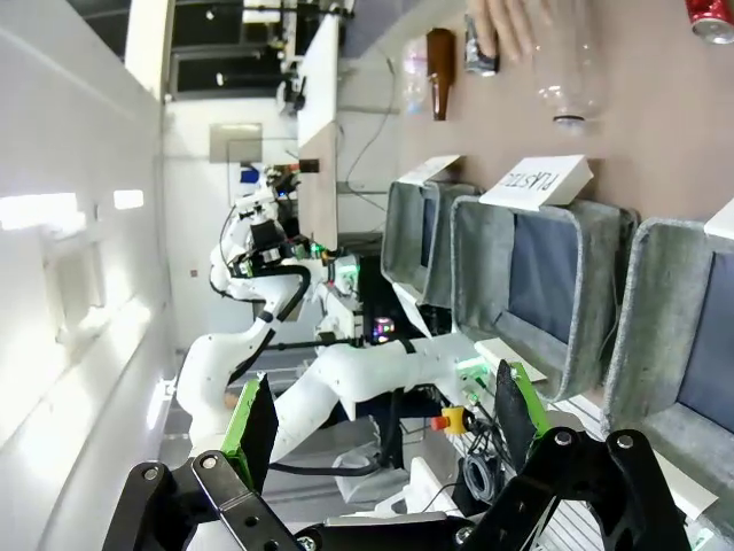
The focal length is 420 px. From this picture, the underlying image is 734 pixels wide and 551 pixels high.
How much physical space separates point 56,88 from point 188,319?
3921 millimetres

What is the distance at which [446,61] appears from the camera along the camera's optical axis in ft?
2.416

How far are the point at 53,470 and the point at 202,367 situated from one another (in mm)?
1779

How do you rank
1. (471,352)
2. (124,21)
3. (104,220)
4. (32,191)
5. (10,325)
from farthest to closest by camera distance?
(124,21) > (104,220) > (32,191) > (10,325) > (471,352)

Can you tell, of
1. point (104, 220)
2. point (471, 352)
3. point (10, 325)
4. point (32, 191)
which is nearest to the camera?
point (471, 352)

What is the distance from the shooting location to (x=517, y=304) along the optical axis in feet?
2.052

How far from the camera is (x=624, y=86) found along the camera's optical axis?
1.248 ft

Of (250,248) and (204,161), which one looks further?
(204,161)

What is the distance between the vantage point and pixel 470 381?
94.6cm

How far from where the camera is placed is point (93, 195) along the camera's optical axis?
284.6 centimetres

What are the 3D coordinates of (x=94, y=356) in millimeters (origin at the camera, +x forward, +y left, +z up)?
(2582, 1998, -534)

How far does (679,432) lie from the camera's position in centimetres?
31.8

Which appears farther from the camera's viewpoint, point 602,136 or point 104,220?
point 104,220

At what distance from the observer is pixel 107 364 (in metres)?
2.785

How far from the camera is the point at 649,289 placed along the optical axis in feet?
1.060

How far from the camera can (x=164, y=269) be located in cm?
519.6

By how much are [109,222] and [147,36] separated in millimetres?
3171

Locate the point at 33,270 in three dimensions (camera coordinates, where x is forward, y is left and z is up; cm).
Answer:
(185.9, 191.6, 7.5)

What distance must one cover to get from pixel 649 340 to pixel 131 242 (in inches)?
173.28

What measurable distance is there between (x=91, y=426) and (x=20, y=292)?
1.110 m

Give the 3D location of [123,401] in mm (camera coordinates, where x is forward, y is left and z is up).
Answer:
(3020, 2059, -992)

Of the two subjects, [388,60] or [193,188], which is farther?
[193,188]

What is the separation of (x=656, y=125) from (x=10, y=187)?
2.571m
